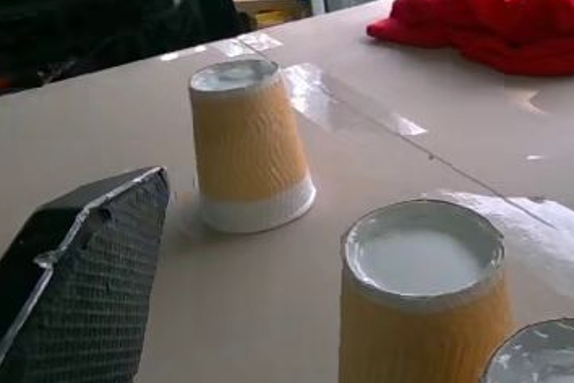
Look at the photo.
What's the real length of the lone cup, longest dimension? around 10.2cm
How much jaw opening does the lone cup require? around 6.0cm
